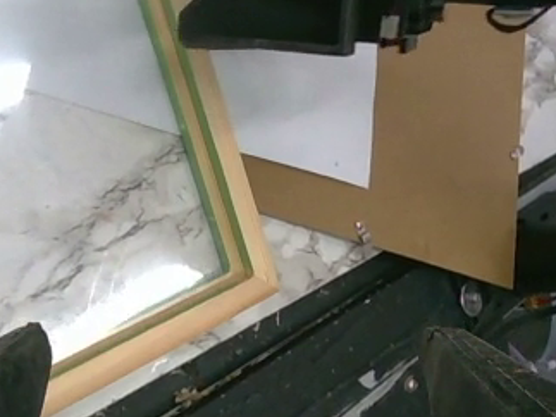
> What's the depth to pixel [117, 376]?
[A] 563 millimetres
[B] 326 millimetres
[B] 326 millimetres
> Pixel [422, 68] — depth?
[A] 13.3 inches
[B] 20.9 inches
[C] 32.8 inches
[B] 20.9 inches
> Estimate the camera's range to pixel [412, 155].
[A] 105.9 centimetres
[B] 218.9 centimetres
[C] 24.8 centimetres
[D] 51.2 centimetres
[D] 51.2 centimetres
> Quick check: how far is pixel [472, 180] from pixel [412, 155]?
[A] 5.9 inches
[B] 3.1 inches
[B] 3.1 inches
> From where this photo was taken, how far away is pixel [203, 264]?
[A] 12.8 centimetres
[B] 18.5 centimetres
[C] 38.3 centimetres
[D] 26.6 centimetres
[C] 38.3 centimetres
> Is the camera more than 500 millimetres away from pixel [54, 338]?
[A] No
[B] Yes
[A] No
